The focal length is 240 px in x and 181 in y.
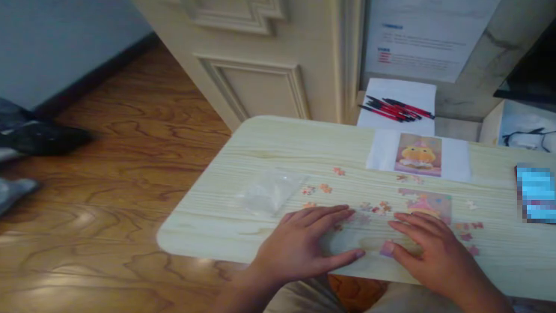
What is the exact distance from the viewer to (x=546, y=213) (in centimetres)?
25.8

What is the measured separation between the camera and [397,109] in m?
0.63

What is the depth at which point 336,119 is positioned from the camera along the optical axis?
0.95 metres

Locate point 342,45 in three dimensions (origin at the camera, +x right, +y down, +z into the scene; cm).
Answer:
(17.7, -39.8, 69.3)

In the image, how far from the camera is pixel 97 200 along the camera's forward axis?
1.40 m

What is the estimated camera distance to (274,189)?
44.0 centimetres

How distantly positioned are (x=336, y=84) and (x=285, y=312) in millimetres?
823

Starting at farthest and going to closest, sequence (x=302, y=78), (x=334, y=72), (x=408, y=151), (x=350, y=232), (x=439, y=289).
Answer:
(x=302, y=78), (x=334, y=72), (x=408, y=151), (x=350, y=232), (x=439, y=289)

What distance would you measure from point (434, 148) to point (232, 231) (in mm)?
428

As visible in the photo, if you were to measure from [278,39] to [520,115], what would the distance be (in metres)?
0.82

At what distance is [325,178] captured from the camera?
0.44 meters

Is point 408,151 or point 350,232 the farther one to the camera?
point 408,151

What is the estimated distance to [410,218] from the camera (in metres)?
0.30

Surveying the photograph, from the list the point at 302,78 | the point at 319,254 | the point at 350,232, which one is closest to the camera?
the point at 319,254

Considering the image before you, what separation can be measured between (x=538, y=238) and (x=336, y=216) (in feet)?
1.16

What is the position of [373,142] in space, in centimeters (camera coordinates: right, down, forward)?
(19.3, -4.5, 48.1)

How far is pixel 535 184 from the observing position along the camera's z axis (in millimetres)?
310

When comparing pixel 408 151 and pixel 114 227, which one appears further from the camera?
pixel 114 227

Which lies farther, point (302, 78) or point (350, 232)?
point (302, 78)

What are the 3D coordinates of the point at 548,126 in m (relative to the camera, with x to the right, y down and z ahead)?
(0.857, -0.157, 0.549)

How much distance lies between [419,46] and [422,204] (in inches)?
23.84

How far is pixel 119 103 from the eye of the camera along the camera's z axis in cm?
185.5

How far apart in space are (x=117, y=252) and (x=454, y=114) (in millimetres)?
1516
